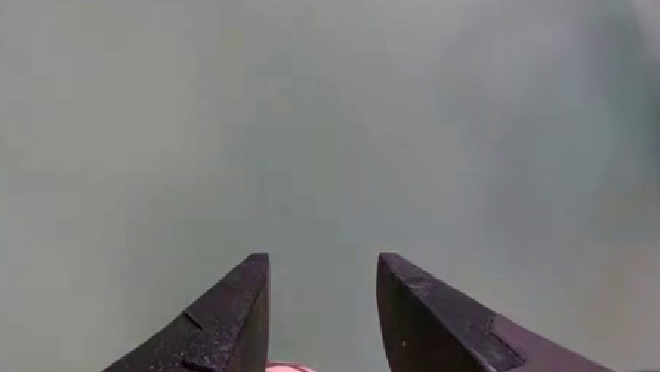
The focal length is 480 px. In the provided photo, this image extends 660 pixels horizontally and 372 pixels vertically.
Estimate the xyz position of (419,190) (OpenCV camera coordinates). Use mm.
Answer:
(34, 2, 190)

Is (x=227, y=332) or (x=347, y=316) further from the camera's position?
(x=347, y=316)

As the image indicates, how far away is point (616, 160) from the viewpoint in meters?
0.198

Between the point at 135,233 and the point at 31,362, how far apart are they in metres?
0.067

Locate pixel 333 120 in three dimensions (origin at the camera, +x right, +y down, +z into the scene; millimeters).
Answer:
(1, -25, 186)

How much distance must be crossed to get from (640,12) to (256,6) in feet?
0.484

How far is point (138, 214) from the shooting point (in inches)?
7.07

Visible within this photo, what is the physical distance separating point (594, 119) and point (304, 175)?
115mm

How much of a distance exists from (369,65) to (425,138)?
0.115ft

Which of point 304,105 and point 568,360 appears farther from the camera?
point 304,105

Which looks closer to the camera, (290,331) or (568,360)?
(568,360)

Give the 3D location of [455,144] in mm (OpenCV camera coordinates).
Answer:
(48, -16, 191)

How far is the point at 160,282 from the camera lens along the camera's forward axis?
0.181m

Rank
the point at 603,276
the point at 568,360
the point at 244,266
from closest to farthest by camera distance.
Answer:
the point at 568,360 < the point at 244,266 < the point at 603,276

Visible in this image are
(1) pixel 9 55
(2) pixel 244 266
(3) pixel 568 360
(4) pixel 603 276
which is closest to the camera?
(3) pixel 568 360

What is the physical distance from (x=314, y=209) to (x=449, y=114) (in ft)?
0.208

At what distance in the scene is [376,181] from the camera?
18.8cm

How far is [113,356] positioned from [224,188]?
0.263ft

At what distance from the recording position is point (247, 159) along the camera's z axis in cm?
18.3

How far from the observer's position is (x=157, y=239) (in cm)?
18.1

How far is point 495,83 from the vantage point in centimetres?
19.2

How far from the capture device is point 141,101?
0.178m

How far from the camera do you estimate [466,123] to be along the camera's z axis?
19.1cm
